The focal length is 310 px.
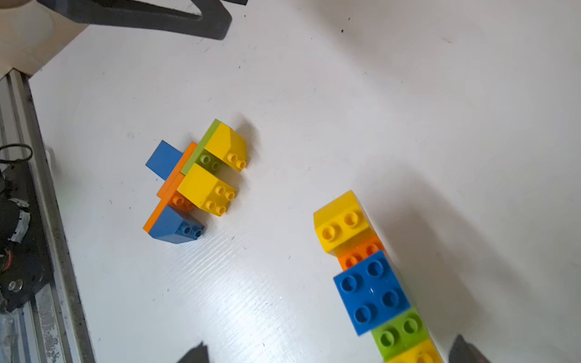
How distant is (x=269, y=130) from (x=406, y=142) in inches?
5.77

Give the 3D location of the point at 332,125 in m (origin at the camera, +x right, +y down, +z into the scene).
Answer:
(0.045, -0.054, 0.317)

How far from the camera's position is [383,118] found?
11.72 inches

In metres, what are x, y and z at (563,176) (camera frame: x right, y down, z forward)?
(0.216, -0.004, 0.222)

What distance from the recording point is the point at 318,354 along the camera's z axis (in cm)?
25.1

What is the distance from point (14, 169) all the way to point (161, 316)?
1.128ft

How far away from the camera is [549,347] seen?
193 millimetres

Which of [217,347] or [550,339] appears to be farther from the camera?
[217,347]

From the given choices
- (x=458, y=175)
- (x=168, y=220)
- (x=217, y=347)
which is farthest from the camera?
(x=168, y=220)

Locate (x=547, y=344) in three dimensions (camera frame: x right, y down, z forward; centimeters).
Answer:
(17.9, 10.6, 19.4)

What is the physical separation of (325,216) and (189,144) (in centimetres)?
24.0

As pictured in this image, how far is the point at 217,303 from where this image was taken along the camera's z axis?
30.2 centimetres

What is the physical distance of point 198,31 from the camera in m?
0.205

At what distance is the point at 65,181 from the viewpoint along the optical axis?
0.446m

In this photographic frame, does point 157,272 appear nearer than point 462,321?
No

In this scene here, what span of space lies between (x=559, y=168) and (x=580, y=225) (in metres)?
0.044

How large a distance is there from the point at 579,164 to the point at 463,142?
0.282 ft

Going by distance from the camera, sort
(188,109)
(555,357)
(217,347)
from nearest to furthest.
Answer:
(555,357), (217,347), (188,109)

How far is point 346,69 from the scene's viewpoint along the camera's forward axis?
1.092 ft

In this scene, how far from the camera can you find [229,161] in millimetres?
329

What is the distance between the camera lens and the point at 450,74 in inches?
11.27

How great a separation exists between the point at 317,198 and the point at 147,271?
7.82 inches
